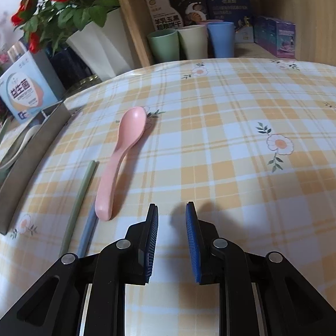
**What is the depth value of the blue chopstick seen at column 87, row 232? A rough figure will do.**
Roughly 15 cm

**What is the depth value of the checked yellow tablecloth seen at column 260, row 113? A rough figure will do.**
Roughly 19 cm

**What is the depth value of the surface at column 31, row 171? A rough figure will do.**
Roughly 24 cm

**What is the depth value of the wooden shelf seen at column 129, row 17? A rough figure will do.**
Roughly 26 cm

